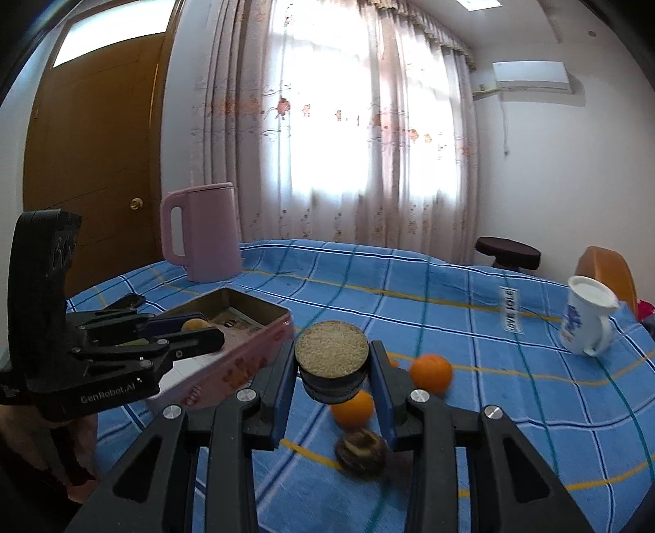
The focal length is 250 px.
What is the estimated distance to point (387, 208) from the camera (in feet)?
4.97

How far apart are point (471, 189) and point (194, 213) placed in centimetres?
235.8

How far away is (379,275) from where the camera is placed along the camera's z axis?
46.0 centimetres

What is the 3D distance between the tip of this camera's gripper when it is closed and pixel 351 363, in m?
0.03

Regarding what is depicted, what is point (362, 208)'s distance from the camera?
1494 mm

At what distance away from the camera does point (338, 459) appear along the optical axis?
156 mm

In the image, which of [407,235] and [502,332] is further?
[407,235]

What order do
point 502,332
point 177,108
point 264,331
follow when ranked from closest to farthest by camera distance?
1. point 264,331
2. point 502,332
3. point 177,108

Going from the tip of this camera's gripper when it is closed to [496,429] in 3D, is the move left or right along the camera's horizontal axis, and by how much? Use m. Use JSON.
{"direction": "right", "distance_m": 0.050}

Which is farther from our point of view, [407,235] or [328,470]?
[407,235]

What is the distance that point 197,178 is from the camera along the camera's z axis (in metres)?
0.90

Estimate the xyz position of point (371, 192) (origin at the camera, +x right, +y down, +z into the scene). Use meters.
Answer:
(0.251, -0.539, 1.437)

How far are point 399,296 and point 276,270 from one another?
0.27m

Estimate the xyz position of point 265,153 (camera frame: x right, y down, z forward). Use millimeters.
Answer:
(-307, -612, 1057)

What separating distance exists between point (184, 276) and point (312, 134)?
999 millimetres

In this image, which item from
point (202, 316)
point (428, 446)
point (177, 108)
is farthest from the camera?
point (177, 108)

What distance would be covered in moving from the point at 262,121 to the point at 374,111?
680 millimetres

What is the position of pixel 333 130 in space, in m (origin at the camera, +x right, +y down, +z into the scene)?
(0.019, -0.832, 1.197)

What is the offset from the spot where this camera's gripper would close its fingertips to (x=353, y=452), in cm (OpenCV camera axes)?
(1.5, 8.5, 2.1)

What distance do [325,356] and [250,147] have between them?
3.854ft

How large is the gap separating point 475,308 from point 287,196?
3.398ft

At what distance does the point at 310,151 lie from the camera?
117.8cm

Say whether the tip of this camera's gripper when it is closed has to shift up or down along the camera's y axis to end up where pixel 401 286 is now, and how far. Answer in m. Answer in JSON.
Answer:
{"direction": "up", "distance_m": 0.029}

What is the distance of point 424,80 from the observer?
1394mm

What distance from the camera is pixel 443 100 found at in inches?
61.38

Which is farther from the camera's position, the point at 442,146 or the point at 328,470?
the point at 442,146

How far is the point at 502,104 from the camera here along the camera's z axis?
1.57m
